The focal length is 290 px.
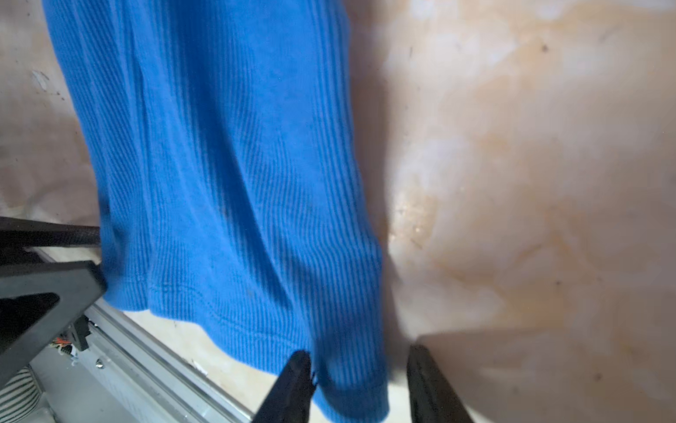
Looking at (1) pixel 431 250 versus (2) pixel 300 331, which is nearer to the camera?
(1) pixel 431 250

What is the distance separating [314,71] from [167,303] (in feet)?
0.416

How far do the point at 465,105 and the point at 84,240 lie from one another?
0.663 ft

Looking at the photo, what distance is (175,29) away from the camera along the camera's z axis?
8.6 centimetres

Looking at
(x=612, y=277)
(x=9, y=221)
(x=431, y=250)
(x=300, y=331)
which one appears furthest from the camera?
(x=9, y=221)

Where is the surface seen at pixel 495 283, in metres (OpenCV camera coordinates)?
(0.041, 0.017, 0.074)

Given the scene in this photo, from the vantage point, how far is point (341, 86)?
7.3 centimetres

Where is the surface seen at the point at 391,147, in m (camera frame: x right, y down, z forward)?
(0.014, -0.016, 0.077)

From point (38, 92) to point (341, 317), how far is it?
0.232 meters

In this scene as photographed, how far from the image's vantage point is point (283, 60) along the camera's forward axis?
77 millimetres

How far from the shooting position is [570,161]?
5.7cm

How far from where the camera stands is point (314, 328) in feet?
0.316

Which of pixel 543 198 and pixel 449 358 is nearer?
pixel 543 198

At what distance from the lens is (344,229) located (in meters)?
0.085

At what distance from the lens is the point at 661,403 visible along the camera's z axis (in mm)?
61

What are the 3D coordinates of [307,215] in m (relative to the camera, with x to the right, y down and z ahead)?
(-0.009, 0.001, 0.090)

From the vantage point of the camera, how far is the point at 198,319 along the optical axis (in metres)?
0.142

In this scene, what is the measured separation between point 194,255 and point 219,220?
3.7cm

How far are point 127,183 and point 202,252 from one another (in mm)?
49

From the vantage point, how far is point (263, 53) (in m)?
0.080

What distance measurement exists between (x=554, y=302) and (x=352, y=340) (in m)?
0.057

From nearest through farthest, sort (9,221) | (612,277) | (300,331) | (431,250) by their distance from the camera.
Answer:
(612,277), (431,250), (300,331), (9,221)

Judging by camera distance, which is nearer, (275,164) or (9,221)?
(275,164)
